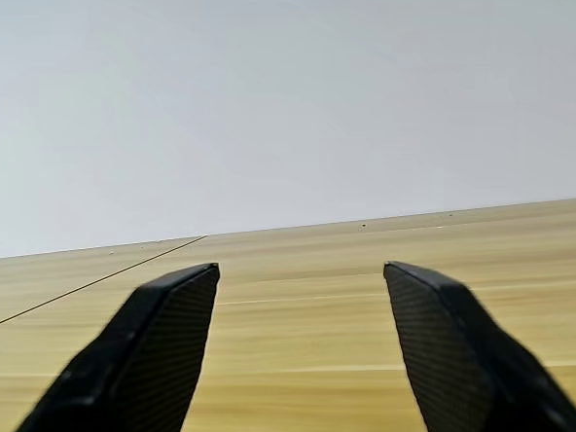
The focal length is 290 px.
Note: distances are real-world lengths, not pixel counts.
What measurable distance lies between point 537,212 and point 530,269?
0.900 ft

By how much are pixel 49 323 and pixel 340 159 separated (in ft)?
1.66

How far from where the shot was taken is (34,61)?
0.61m

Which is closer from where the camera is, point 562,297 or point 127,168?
point 562,297

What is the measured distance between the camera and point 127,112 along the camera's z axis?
618 mm

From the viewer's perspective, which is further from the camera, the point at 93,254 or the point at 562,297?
the point at 93,254

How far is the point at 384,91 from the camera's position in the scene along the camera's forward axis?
54.6cm

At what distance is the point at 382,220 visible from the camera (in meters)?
0.60

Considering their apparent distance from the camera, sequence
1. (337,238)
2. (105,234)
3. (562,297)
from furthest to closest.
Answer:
1. (105,234)
2. (337,238)
3. (562,297)

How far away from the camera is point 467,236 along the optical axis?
0.43 meters

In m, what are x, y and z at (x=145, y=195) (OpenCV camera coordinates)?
(-0.315, -0.045, 0.660)

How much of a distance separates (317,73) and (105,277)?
50.6cm

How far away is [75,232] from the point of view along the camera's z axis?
705 mm

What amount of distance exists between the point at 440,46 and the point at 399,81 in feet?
0.27

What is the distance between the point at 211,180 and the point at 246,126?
13.4 cm

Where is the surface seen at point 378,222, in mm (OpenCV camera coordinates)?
(183, 13, 594)

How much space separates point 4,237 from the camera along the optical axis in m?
0.73

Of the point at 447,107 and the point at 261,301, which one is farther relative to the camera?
the point at 447,107

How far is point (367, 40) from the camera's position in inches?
21.00

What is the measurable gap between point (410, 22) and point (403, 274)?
1.902 ft

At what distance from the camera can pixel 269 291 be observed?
327 millimetres

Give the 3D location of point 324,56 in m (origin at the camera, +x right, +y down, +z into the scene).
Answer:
(0.066, -0.286, 0.549)

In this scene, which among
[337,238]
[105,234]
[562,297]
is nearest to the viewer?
[562,297]
